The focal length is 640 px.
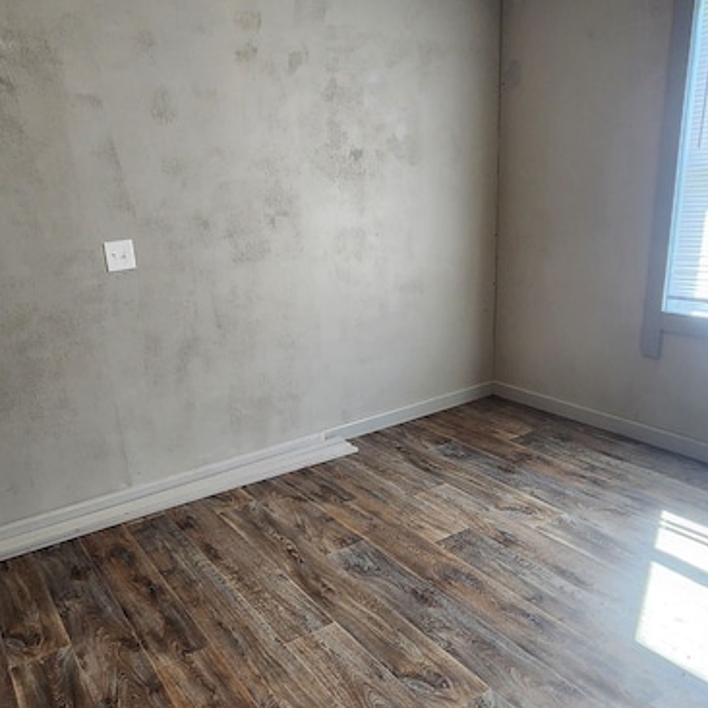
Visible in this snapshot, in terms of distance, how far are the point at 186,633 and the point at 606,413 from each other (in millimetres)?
2603

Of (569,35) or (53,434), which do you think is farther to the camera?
(569,35)

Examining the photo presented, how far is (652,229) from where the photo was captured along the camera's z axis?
3307 millimetres

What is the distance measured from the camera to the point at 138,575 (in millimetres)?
2414

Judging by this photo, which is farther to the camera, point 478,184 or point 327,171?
point 478,184

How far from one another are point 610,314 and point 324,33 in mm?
2023

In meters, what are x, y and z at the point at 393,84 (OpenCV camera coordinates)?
(0.18, -1.37, 3.51)

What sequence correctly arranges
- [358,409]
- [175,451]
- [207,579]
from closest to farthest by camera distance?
[207,579] < [175,451] < [358,409]

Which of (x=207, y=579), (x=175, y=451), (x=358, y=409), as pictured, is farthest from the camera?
(x=358, y=409)

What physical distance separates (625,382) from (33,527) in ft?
10.0

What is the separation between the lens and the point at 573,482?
3094mm

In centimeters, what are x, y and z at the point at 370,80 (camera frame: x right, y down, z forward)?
(6, -136, 342)

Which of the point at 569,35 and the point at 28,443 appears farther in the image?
the point at 569,35

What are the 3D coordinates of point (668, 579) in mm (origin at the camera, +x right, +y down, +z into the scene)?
(1121, 823, 2343)

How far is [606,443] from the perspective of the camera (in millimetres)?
3509

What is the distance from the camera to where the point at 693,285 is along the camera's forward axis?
3.22 metres

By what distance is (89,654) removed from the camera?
1964 mm

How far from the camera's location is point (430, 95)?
3.67 metres

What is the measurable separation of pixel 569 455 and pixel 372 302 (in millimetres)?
1327

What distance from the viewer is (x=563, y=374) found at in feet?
12.7

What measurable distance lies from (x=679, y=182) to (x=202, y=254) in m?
2.22

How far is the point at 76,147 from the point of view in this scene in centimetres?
261

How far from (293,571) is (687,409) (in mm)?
2130
